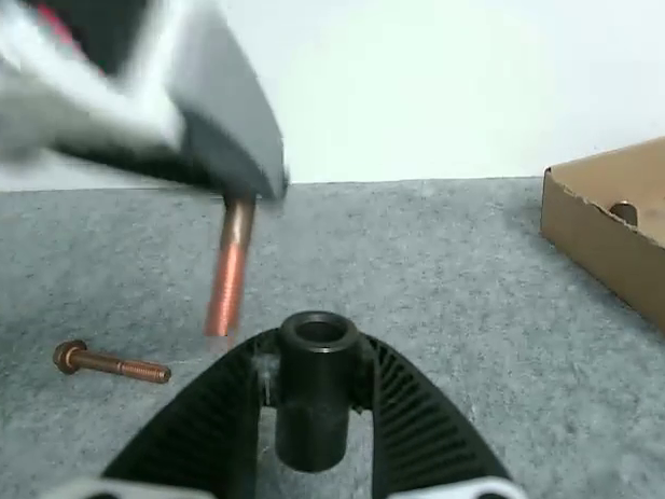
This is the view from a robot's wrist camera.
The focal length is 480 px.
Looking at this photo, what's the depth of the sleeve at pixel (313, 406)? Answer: Approx. 10.6 cm.
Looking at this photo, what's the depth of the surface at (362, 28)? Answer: Approx. 38.9 cm.
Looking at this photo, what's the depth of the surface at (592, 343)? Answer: Approx. 25.6 cm.
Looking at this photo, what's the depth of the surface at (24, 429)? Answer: Approx. 25.9 cm.
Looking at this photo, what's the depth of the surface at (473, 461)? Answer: Approx. 8.1 cm.
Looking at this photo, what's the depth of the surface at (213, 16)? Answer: Approx. 10.0 cm.
